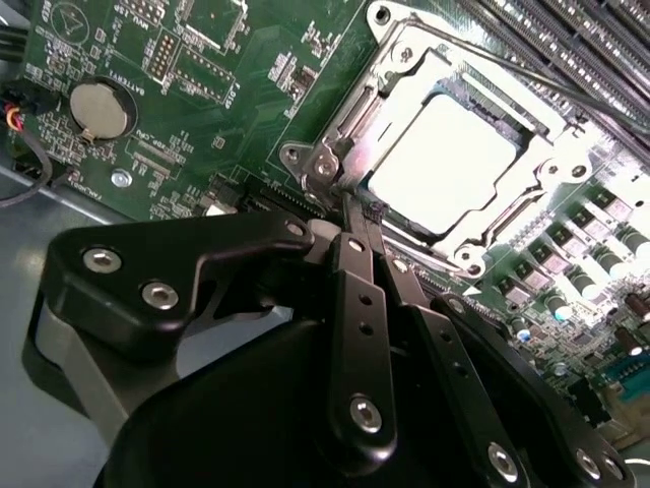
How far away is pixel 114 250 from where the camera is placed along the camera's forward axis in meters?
0.075

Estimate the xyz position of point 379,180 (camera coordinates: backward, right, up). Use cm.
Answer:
(-14.8, 2.1, 2.3)

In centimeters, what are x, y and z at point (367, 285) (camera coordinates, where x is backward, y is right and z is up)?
(-9.9, 1.1, -1.1)

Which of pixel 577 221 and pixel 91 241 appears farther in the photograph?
pixel 577 221

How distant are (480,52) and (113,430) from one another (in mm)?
141

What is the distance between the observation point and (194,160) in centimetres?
15.6

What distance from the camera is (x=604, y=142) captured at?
0.478 ft

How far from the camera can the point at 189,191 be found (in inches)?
6.41

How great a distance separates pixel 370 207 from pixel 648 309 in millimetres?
132

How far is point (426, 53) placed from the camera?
0.416 feet

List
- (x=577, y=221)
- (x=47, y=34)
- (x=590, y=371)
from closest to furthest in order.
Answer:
(x=47, y=34), (x=577, y=221), (x=590, y=371)

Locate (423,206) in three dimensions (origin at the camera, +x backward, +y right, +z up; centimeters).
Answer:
(-15.4, 3.8, 1.3)

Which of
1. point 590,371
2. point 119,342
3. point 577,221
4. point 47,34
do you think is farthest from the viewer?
point 590,371

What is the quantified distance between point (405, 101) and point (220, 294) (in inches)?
3.47

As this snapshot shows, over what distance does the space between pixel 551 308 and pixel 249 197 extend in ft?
0.470

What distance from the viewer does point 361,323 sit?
0.084 meters

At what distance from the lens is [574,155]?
0.147 m

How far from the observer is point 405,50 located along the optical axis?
12.7 centimetres

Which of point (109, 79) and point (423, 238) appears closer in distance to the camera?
point (109, 79)

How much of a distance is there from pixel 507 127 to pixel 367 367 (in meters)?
0.109

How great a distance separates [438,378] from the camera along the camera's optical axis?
0.079 metres

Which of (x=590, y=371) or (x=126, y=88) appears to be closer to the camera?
(x=126, y=88)

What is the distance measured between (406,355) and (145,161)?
0.124 metres
